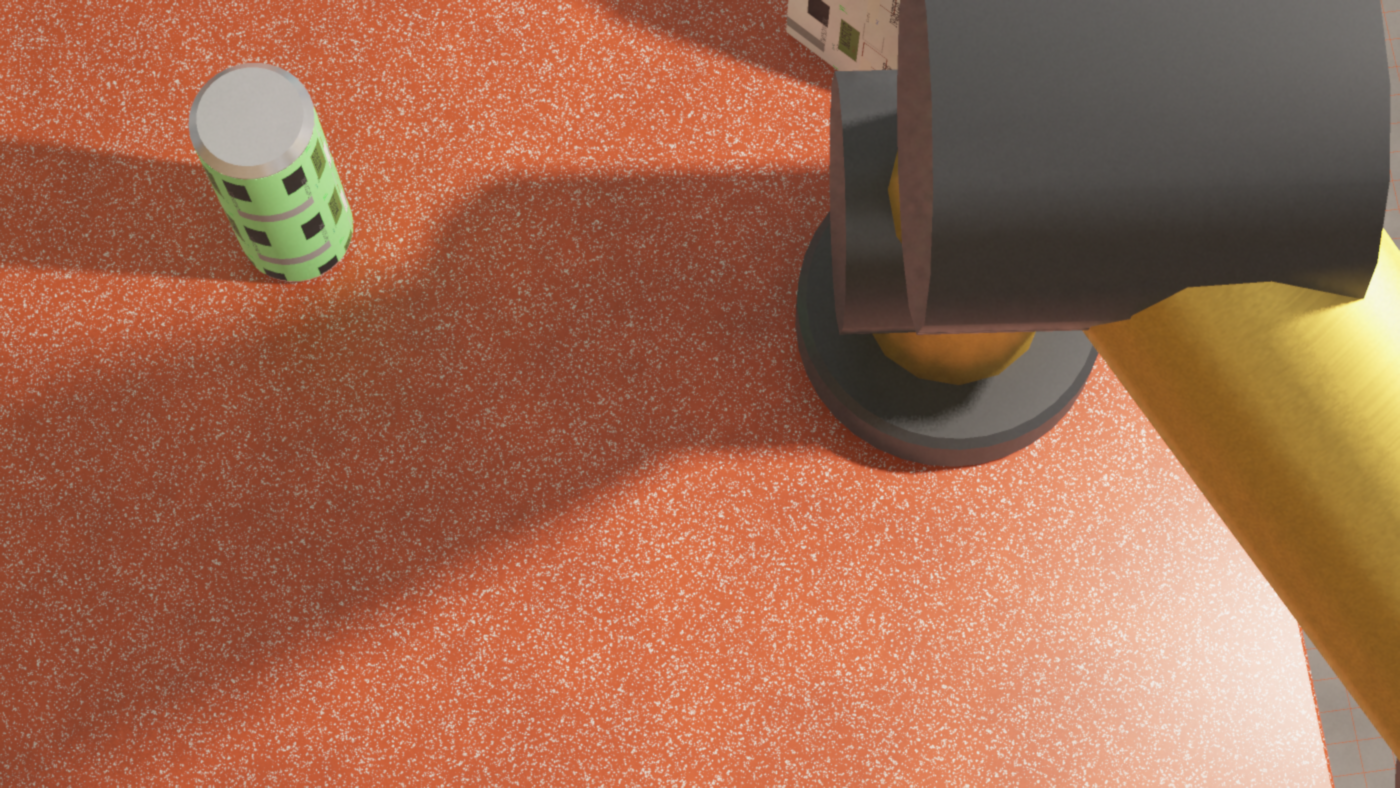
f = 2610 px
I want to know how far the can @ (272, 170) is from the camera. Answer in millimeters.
About 1090 millimetres from the camera.
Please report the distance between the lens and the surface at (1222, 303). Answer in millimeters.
679 millimetres, roughly.
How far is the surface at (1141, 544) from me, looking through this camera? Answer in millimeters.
Estimated at 1175 millimetres.
